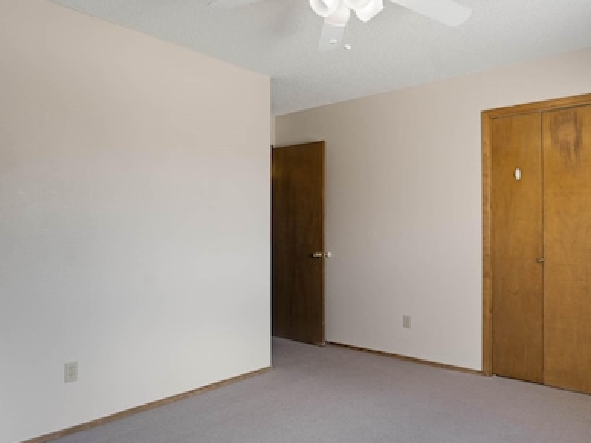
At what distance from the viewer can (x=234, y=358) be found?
372cm

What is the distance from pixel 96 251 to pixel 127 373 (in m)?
0.78

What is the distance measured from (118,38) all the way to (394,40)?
1734 mm

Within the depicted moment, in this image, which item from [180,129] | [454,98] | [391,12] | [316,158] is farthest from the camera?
[316,158]

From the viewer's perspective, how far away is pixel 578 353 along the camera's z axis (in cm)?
348

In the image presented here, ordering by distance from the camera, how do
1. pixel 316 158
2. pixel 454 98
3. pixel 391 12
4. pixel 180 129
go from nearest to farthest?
pixel 391 12
pixel 180 129
pixel 454 98
pixel 316 158

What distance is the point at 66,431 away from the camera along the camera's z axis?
273cm

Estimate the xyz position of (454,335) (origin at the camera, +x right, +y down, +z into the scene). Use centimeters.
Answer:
(129, 92, 405)

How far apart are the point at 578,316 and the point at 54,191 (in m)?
3.48

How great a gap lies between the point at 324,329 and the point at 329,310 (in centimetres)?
19

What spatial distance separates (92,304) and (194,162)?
116 cm

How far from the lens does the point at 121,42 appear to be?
9.93 feet

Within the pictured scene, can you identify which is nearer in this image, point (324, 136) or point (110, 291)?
point (110, 291)

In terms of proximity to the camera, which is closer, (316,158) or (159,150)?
(159,150)

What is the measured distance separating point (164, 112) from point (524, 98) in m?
2.60

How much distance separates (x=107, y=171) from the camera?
295 cm

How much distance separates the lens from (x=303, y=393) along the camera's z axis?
346 centimetres

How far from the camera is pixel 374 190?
460 centimetres

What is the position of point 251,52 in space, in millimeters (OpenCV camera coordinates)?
(-309, -1169, 3458)

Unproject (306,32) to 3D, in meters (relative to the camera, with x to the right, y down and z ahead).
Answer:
(0.06, -1.17, 3.11)

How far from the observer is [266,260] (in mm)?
4015

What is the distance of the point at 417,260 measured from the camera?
4288 mm

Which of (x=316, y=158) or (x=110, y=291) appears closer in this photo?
(x=110, y=291)
